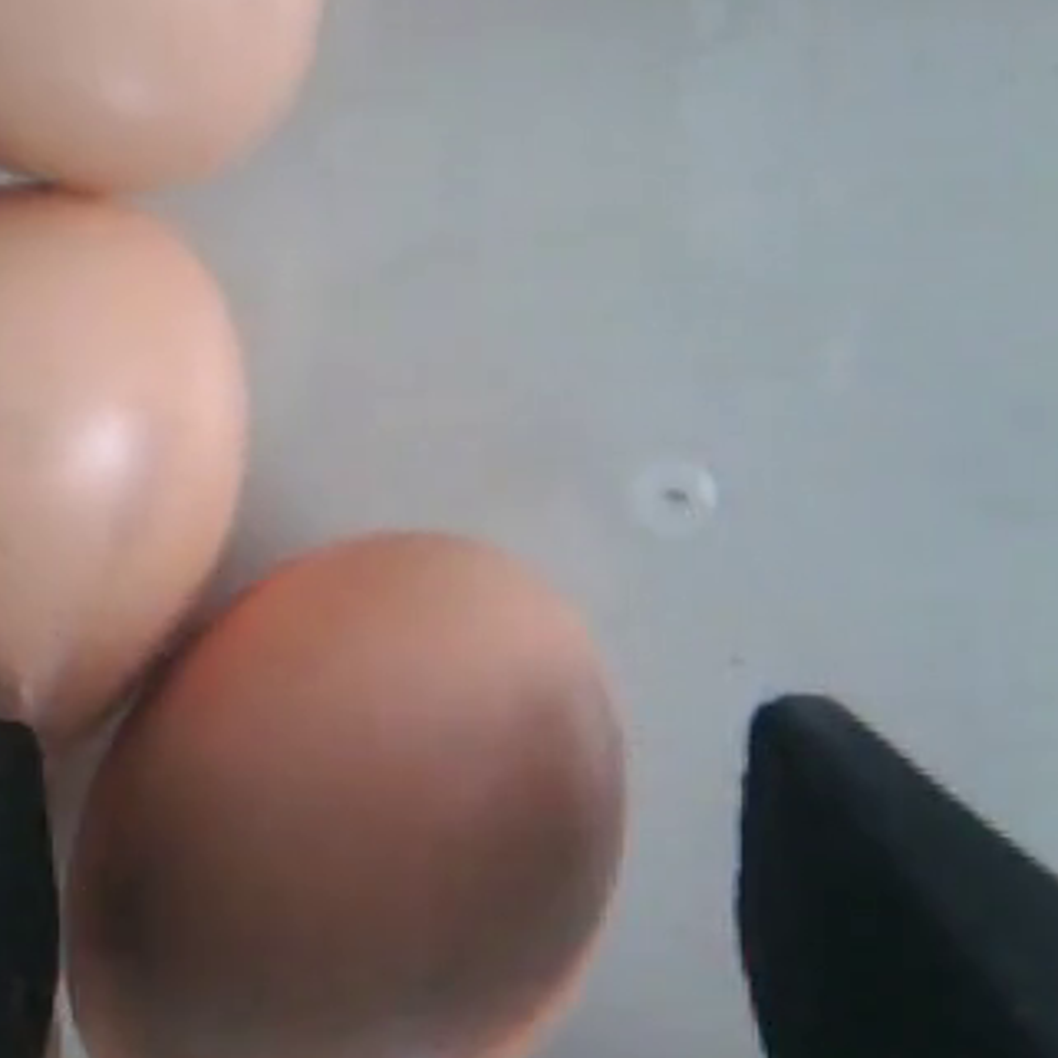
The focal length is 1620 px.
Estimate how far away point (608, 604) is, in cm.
16.3
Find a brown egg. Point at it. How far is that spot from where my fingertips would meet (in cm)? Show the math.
Where the fingertips would meet: at (391, 834), depth: about 12.0 cm
Brown egg: at (351, 845), depth: about 11.4 cm
Forward = object depth - fingertip depth = 11.4 - 12.0 = -0.6 cm
Right of the fingertips: about -0.3 cm
Down from the fingertips: about -0.1 cm
Distance = sqrt(forward^2 + right^2 + down^2) = sqrt((-0.6)^2 + (-0.3)^2 + (-0.1)^2) = 0.7 cm
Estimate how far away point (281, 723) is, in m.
0.119
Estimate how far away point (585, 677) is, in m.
0.129
